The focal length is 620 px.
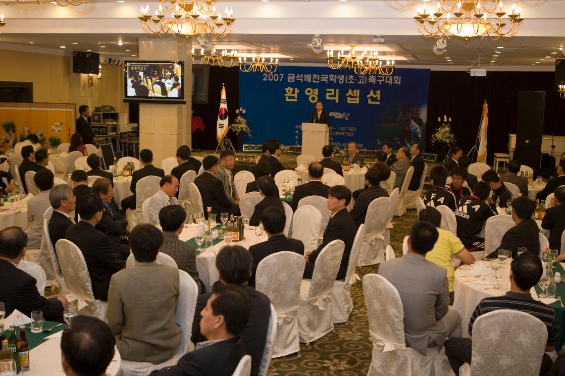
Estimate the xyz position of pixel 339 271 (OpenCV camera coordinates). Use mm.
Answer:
(536, 787, 5786)

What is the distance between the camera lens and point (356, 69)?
20230 millimetres

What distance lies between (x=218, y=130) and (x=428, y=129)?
7889 mm

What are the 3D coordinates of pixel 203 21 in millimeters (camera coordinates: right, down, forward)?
(-1201, -2526, 9358)

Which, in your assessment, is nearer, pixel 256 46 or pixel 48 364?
pixel 48 364

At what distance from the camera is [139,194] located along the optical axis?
8404 millimetres

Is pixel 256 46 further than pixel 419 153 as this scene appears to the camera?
Yes

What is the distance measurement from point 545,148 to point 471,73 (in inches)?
278

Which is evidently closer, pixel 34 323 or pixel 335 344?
pixel 34 323

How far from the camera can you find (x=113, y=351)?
7.92ft

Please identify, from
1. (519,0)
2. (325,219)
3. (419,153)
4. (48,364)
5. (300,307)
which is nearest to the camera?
(48,364)

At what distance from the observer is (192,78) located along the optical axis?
13.6m

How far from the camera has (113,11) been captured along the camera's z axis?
1148cm

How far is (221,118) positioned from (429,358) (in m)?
13.9

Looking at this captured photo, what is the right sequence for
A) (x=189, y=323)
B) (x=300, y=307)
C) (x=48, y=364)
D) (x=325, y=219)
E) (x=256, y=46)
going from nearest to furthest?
(x=48, y=364)
(x=189, y=323)
(x=300, y=307)
(x=325, y=219)
(x=256, y=46)

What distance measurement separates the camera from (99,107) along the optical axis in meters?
18.4

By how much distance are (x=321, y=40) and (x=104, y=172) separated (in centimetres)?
466

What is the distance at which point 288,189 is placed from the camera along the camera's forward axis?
891 cm

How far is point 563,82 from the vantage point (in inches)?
562

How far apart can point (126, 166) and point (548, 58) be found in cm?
1095

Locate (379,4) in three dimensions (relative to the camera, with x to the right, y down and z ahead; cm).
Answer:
(160, -302, 1014)

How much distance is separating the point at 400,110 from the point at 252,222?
15310 millimetres

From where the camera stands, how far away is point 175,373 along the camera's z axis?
9.04ft
